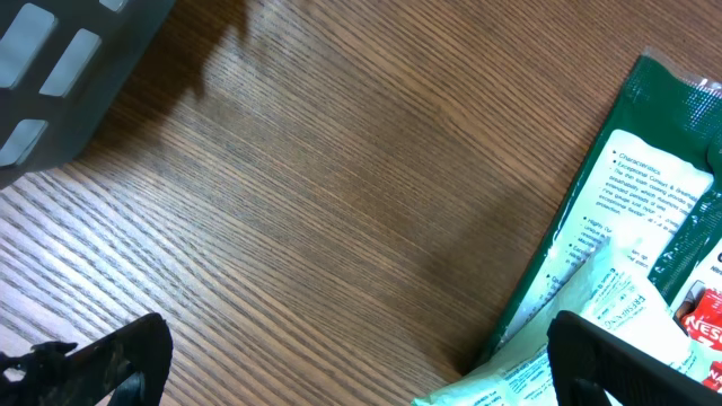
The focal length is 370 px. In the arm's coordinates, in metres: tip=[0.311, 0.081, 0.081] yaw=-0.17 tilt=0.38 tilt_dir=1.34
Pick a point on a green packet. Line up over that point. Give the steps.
Green packet: at (652, 161)
Spot straight below the gripper: (356, 255)
Offset right in the picture ≈ 0.143 m
Offset up in the picture ≈ 0.049 m
Picture right, in the arm's axes = (cos(yaw), sin(yaw)) = (cos(-0.17), sin(-0.17)) = (0.986, -0.169)
Picture up, in the arm's axes = (-sin(yaw), cos(yaw)) = (0.169, 0.986)
Move = offset right × picture right + offset up × picture up = 0.143 × (0.986, -0.169) + 0.049 × (0.169, 0.986) = (0.149, 0.024) m
New position = tip + move = (0.311, 0.081) + (0.149, 0.024) = (0.460, 0.105) m
Distance to move = √(0.149² + 0.024²) = 0.151 m
Lined up to begin with (within 0.02 m)? 0.151 ≥ 0.02, so no
